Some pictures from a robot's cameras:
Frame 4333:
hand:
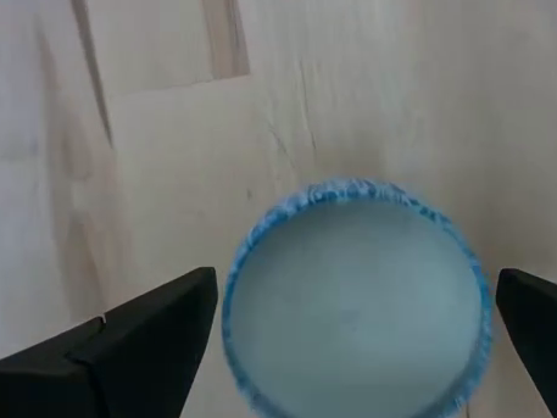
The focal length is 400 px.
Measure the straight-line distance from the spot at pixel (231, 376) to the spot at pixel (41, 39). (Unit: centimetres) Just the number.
10.7
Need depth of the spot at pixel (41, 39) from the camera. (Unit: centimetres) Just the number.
11.6
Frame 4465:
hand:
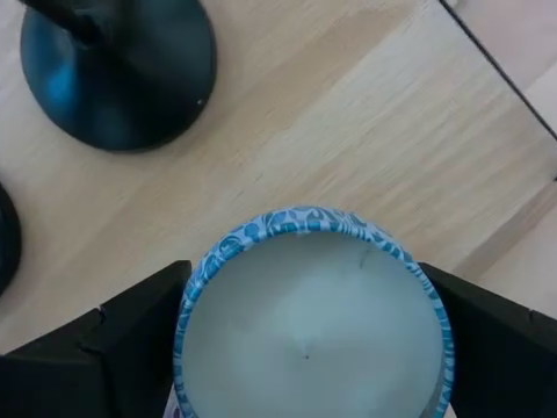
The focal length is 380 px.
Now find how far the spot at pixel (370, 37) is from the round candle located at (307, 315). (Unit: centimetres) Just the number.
12.7
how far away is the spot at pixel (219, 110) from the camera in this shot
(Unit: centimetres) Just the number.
15.9
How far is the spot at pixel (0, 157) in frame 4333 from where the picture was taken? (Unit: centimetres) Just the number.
11.9
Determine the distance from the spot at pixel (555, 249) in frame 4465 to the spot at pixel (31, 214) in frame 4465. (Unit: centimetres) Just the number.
23.9
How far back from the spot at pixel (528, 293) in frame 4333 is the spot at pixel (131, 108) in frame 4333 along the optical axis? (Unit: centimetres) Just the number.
2.7
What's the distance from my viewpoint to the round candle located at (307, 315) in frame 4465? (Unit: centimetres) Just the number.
7.9
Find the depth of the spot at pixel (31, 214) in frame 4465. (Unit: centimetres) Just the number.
16.2
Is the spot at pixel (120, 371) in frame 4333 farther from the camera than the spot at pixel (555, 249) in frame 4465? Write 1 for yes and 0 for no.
0
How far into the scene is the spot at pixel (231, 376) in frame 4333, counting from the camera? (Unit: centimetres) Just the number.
11.4
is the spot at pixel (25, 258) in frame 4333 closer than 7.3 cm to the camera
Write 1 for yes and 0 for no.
0
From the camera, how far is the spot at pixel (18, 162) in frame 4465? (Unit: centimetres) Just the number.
15.8
